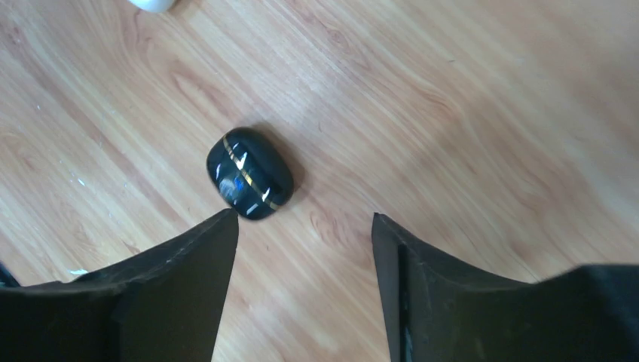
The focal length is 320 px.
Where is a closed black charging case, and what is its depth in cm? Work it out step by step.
Location: (251, 173)
Edge pixels: (221, 137), (278, 211)
Size in the image = √((278 - 221)² + (211 - 137)²) = 93 px
Physical size ≈ 5.2 cm
Depth = focal length × physical size / size in the image = 320 × 5.2 / 93 = 17.9 cm
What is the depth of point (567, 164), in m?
0.141
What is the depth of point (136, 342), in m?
0.066
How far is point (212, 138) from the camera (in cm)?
21.0
